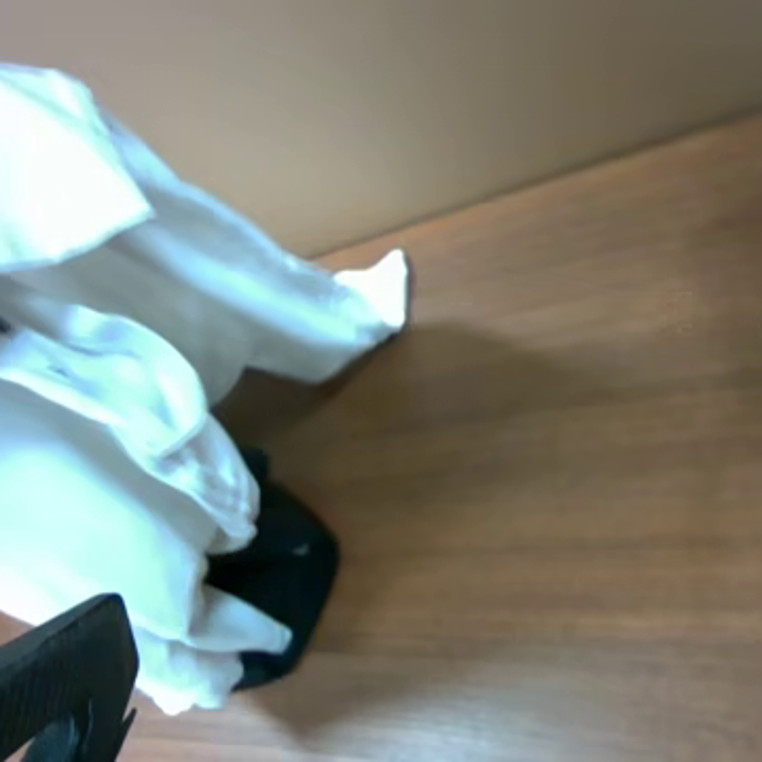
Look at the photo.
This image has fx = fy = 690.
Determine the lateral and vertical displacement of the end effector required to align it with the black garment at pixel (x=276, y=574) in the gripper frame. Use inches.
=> Go 6.0 in left and 10.6 in down.
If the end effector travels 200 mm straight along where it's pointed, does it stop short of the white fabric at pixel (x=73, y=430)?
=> Yes
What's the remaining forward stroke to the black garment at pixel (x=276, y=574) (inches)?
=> About 12.9 in, forward only.
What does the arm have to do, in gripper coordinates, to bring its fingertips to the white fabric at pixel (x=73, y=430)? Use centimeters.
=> It's 21.2 cm left, 10.0 cm down and 23.7 cm forward.
